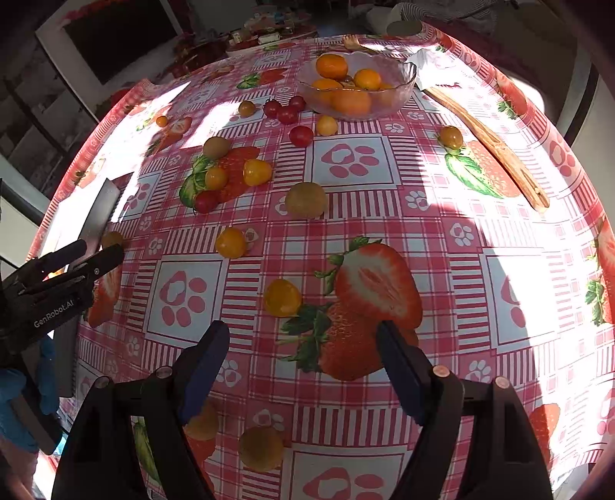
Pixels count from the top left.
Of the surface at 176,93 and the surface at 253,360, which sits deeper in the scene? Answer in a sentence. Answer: Of the surface at 176,93 and the surface at 253,360, the one with the larger depth is the surface at 176,93.
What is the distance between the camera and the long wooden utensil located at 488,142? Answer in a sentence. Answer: The long wooden utensil located at 488,142 sits 15.5 cm from the camera.
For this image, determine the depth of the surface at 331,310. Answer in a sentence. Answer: The distance between the lens and the surface at 331,310 is 13.7 cm.
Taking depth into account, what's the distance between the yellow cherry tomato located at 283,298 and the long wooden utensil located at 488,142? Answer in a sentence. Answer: The yellow cherry tomato located at 283,298 and the long wooden utensil located at 488,142 are 23.9 cm apart.
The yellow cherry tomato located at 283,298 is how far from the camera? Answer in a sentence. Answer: The camera sees the yellow cherry tomato located at 283,298 at a depth of 12.9 cm.
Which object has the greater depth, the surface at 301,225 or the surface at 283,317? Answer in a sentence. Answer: Of the surface at 301,225 and the surface at 283,317, the one with the larger depth is the surface at 301,225.
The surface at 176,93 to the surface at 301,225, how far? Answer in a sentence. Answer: Going straight from the surface at 176,93 to the surface at 301,225 covers 52.6 cm.
